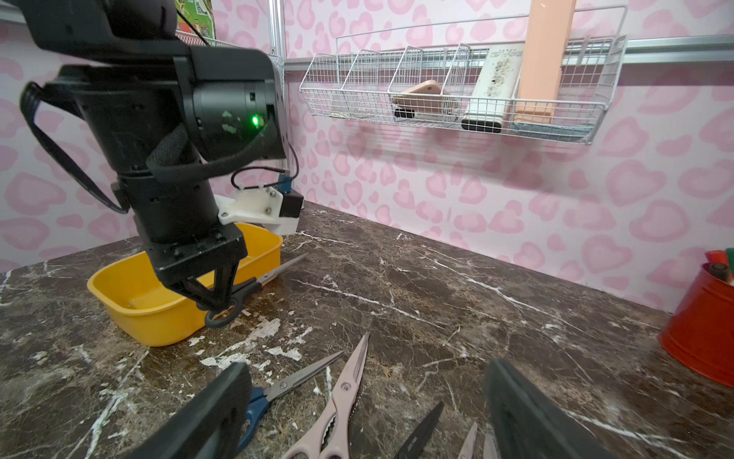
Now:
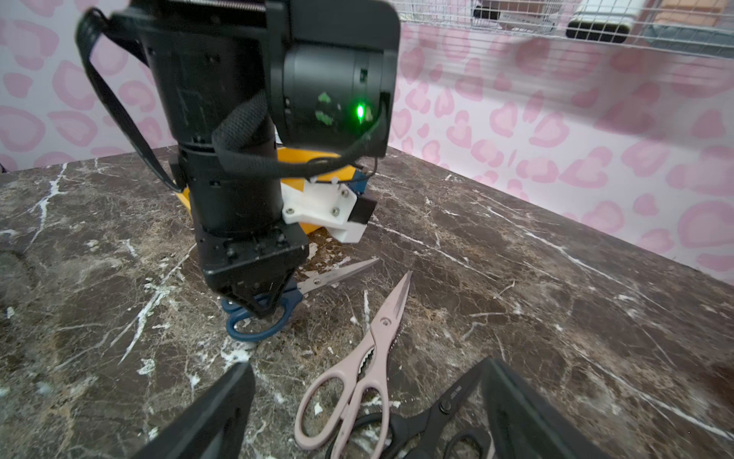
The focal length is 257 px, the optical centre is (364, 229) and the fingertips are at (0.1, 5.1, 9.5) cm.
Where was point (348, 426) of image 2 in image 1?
out of view
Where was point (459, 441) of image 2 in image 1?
out of view
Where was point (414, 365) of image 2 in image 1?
[374, 425]
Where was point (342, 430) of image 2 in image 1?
out of view
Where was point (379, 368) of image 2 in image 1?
[341, 435]
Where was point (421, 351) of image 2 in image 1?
[380, 409]
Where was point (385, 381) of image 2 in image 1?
[347, 447]
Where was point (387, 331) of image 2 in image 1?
[347, 396]
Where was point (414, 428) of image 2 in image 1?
out of view
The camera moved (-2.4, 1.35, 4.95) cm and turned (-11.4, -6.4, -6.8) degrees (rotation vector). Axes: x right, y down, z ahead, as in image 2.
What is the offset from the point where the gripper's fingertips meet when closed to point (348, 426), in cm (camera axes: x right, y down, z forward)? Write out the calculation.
Match in image 1: out of view, so can't triangulate
Estimated depth ≈ 18.5 cm
Right of the camera ≈ -1.1 cm
Down from the camera ≈ 13.2 cm
From the fingertips = (right, down, depth) - fingertips = (-1.1, 13.2, 18.5) - (0.1, 5.1, 9.5) = (-1.2, 8.1, 9.0) cm
Between the fingers? no
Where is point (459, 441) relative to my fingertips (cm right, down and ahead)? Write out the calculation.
Match in image 1: out of view, so can't triangulate
Estimated depth ≈ 19.8 cm
Right of the camera ≈ 7.3 cm
Down from the camera ≈ 15.2 cm
From the fingertips = (right, down, depth) - fingertips = (7.3, 15.2, 19.8) - (0.1, 5.1, 9.5) = (7.2, 10.1, 10.3) cm
Between the fingers? no
